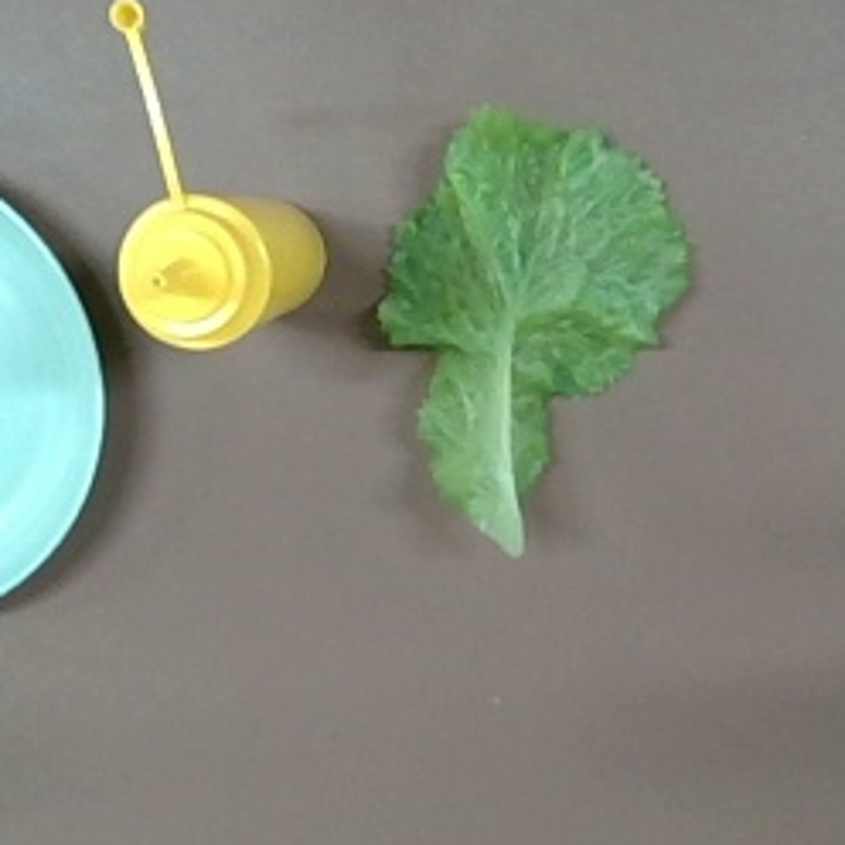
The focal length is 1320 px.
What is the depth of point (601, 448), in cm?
56.0
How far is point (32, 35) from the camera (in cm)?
52.8
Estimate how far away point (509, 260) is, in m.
0.525
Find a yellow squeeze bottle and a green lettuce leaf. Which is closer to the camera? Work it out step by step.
Yellow squeeze bottle: pixel (212, 267), depth ≈ 39.7 cm
Green lettuce leaf: pixel (536, 274), depth ≈ 52.6 cm
Depths: 39.7 < 52.6
Closer to the camera: yellow squeeze bottle
